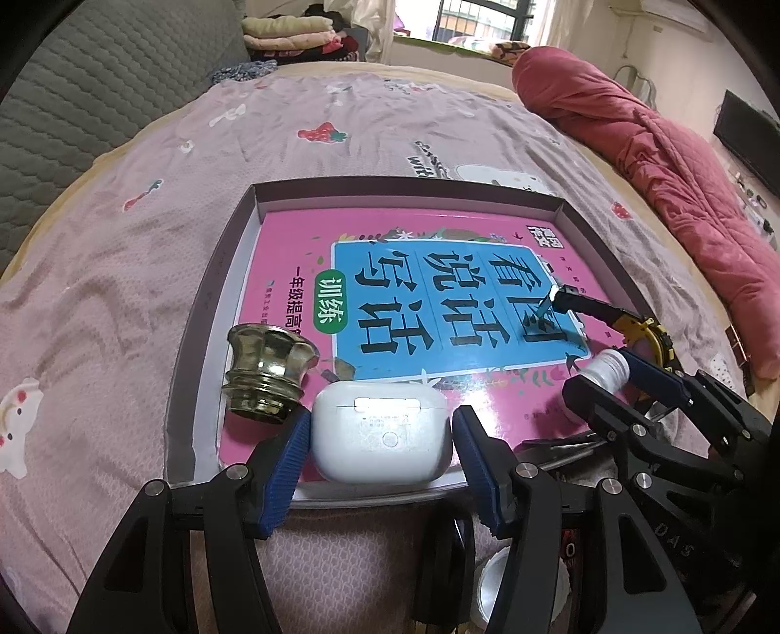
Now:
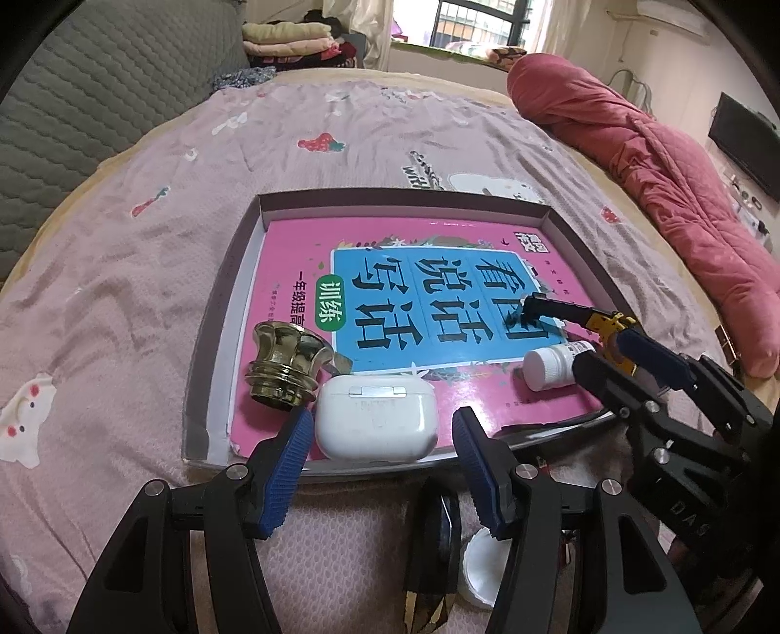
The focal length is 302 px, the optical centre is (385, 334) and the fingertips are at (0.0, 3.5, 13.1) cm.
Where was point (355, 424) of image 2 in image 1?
[358, 441]
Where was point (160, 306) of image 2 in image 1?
[147, 306]
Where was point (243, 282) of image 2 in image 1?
[235, 279]
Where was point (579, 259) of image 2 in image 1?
[596, 255]
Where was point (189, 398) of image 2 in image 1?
[172, 411]
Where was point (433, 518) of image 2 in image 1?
[444, 538]
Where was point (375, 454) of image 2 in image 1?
[380, 476]
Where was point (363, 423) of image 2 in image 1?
[368, 439]
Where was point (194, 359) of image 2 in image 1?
[177, 366]
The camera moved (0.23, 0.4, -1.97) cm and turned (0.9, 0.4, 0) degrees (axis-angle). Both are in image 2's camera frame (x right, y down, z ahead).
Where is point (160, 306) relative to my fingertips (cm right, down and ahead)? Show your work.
In image 1: (147, 306)
Lens distortion: too large to triangulate
Estimated depth: about 18.3 cm
Right of the camera: about -17.2 cm
Down from the camera: about -2.1 cm
From the fingertips = (right, down, depth) - fingertips = (-17.2, -2.1, 18.3) - (0.0, 3.5, 13.1) = (-17.2, -5.6, 5.2) cm
Would the fingertips close on that exact spot? no
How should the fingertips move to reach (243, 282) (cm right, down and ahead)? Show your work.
In image 1: (235, 279)
Lens distortion: too large to triangulate
Estimated depth: about 19.8 cm
Right of the camera: about -10.2 cm
Down from the camera: about -3.8 cm
From the fingertips = (right, down, depth) - fingertips = (-10.2, -3.8, 19.8) - (0.0, 3.5, 13.1) = (-10.2, -7.3, 6.7) cm
Would the fingertips close on that exact spot? no
